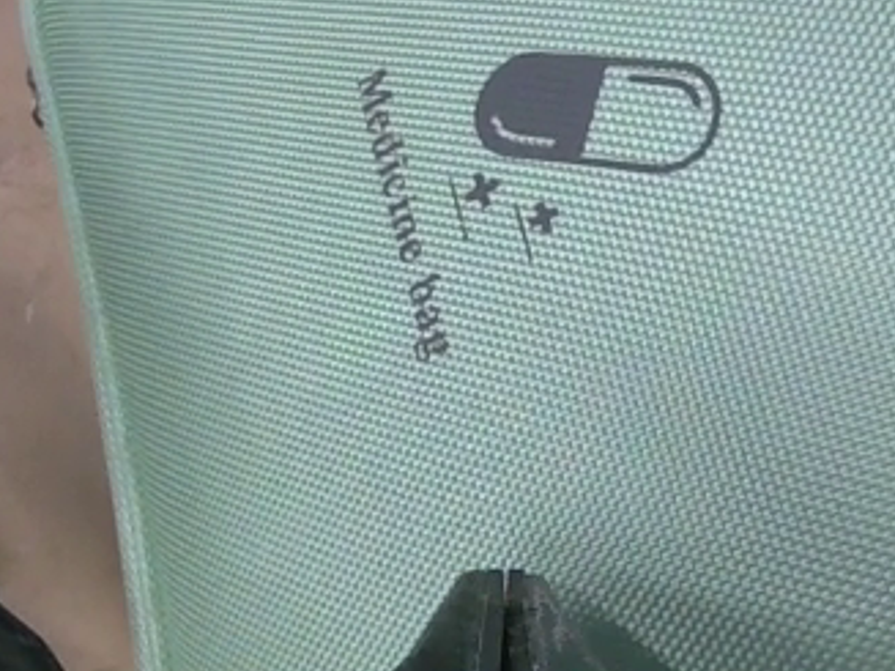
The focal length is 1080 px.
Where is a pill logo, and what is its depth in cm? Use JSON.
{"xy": [619, 113], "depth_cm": 16.0}
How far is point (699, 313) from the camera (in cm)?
15.3
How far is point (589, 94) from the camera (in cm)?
16.2
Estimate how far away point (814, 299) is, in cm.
14.6
